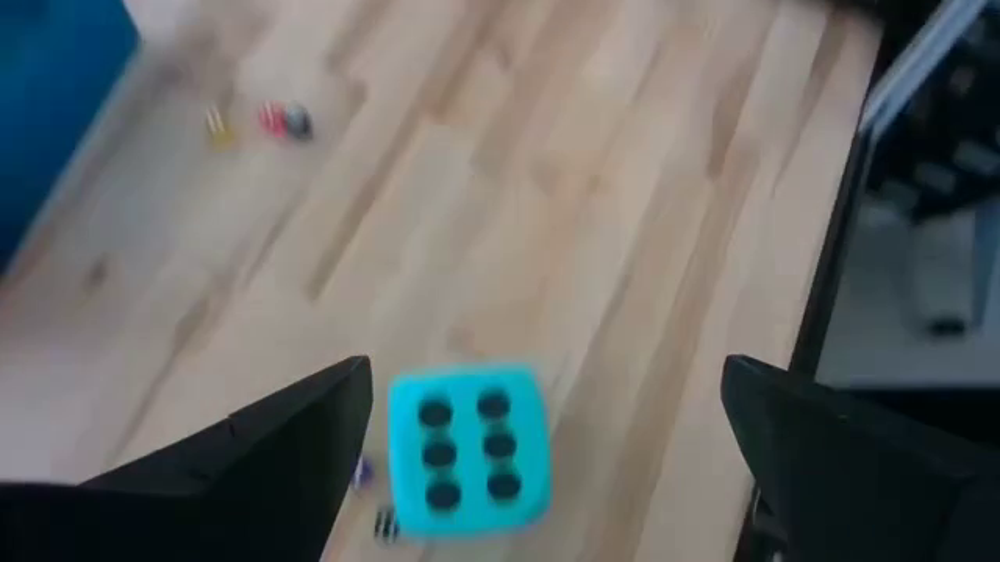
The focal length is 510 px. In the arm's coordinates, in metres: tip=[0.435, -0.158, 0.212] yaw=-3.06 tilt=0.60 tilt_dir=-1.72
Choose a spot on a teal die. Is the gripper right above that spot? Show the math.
Teal die: at (471, 467)
Where the gripper would land: (480, 391)
Offset right in the picture ~ -0.004 m
Offset up in the picture ~ -0.036 m
Picture right, in the arm's axes = (cos(yaw), sin(yaw)) = (cos(-3.06), sin(-3.06)) = (-0.997, -0.082)
Picture up, in the arm's axes = (-sin(yaw), cos(yaw)) = (0.082, -0.997)
Move = offset right * picture right + offset up * picture up = -0.004 * (-0.997, -0.082) + (-0.036) * (0.082, -0.997) = (0.001, 0.036) m
Goal = tip + move = (0.435, -0.158) + (0.001, 0.036) = (0.436, -0.122) m
Length of the move = sqrt(0.001**2 + 0.036**2) = 0.036 m
Lined up (within 0.02 m)? 0.036 >= 0.02, so no
